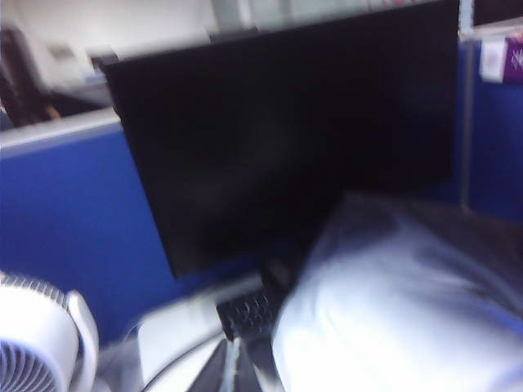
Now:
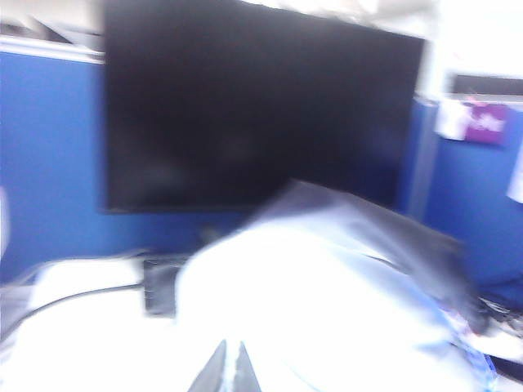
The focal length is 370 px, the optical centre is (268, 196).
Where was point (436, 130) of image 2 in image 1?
[482, 75]
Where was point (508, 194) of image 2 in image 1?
out of view
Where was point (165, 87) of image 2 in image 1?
[204, 151]
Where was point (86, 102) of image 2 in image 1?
[129, 171]
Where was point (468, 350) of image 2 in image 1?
out of view
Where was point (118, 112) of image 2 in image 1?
[167, 189]
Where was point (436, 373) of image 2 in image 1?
out of view
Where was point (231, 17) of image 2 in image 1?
[251, 61]
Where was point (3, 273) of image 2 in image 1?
[103, 334]
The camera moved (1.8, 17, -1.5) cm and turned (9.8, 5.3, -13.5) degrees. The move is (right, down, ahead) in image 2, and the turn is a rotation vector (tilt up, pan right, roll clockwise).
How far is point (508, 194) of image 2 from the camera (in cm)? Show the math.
In image 1: out of view, so can't triangulate
Depth by eye ≈ 83.9 cm
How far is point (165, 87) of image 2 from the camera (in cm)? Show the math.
In image 1: (204, 151)
Lens distortion: small
Corrected for the turn = (204, 151) rotated by (-9.8, -5.3, 13.5) degrees = (174, 196)
Parallax in y = 196 - 87 = 109 px
Pixels from centre = 196 - 196 = 0 px
Depth = (focal length * move down - pixels from centre * move ahead) / parallax = (370 * 17 - 0 * (-1.5)) / 109 = (6290 - 0) / 109 = 6290 / 109 = 57.7 cm
